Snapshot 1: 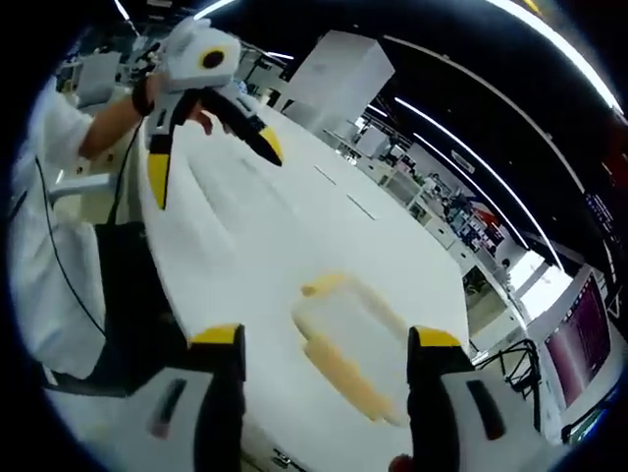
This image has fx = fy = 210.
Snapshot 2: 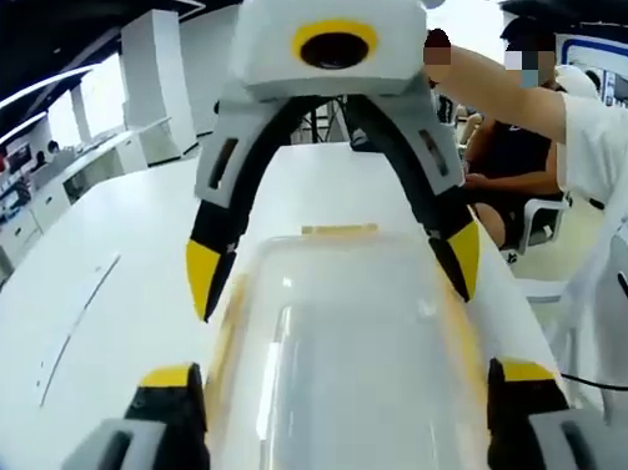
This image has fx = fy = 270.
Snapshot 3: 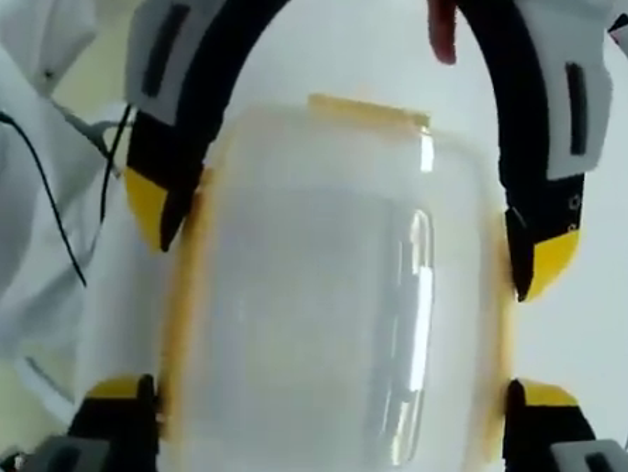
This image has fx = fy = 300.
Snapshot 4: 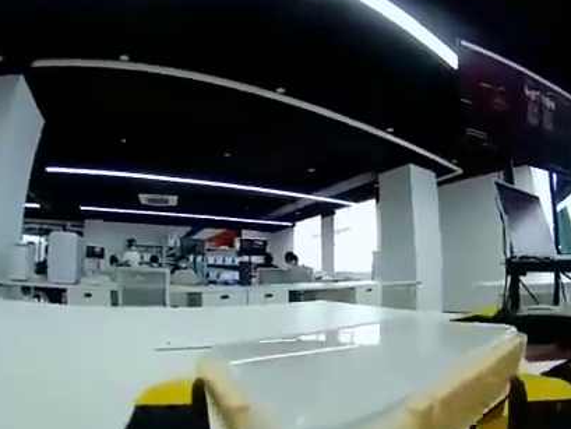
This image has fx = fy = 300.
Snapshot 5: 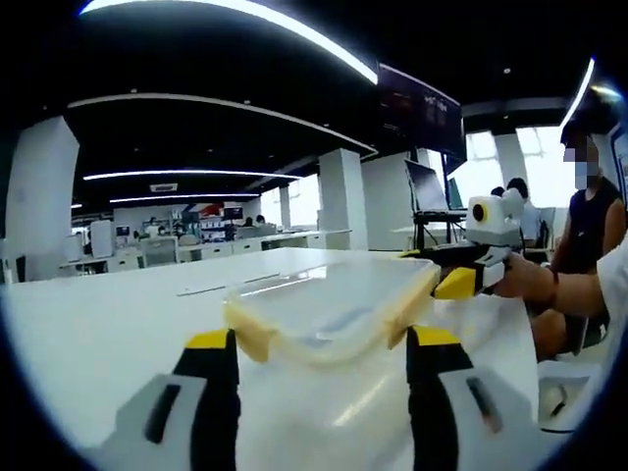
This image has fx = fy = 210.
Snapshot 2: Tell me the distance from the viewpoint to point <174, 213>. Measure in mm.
447 mm.

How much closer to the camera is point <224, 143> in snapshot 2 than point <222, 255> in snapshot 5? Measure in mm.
2179 mm.

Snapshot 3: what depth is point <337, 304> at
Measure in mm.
183 mm.

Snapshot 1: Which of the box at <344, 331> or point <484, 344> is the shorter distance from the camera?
The box at <344, 331>.

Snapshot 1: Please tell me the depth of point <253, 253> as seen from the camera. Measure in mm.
249 mm.

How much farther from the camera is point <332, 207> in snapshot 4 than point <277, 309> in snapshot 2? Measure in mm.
5613 mm.

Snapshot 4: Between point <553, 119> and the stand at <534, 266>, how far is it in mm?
595 mm.

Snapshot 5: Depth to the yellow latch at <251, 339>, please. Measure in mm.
104 mm.

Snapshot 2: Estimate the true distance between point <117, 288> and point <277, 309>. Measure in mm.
254 mm.

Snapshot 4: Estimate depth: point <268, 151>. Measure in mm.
4553 mm.

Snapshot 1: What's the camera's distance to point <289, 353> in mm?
176 mm.

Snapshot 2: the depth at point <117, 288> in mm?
296 mm.

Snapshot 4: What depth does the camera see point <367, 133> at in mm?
3990 mm.

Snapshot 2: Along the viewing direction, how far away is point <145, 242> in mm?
381 mm.

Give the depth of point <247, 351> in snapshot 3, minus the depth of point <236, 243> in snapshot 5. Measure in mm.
-2312 mm.

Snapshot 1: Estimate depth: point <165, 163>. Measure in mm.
127 mm.

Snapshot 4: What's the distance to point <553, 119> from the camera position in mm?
692 mm.

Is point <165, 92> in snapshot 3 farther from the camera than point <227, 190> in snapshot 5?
No.

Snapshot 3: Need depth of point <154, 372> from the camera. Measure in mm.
164 mm.

